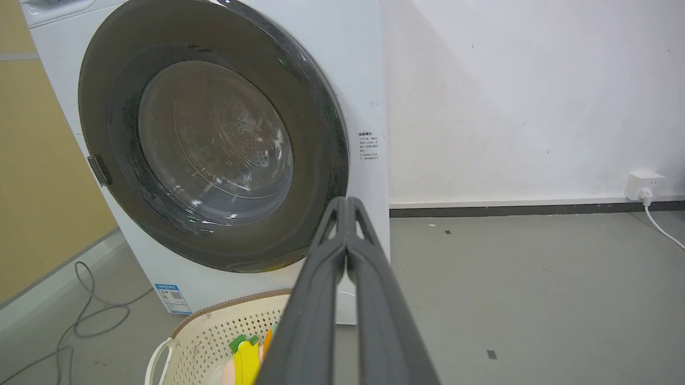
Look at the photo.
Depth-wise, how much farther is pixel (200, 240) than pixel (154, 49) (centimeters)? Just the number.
15.4
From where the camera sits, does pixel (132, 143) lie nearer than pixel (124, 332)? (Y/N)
Y
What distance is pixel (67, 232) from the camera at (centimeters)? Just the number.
93.1
